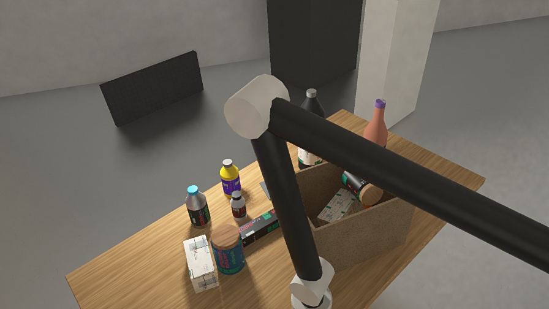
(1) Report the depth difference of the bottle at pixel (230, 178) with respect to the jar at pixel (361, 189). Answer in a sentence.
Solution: The gap is 23.2 cm.
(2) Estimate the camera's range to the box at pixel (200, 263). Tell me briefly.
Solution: Around 94.0 cm.
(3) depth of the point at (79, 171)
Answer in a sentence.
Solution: The point at (79, 171) sits about 233.9 cm away.
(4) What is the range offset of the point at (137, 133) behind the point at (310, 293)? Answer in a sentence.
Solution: It's 183.3 cm deeper.
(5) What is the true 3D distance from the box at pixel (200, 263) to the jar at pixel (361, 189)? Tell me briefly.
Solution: About 46.2 cm.
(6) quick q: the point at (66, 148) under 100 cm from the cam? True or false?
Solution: False.
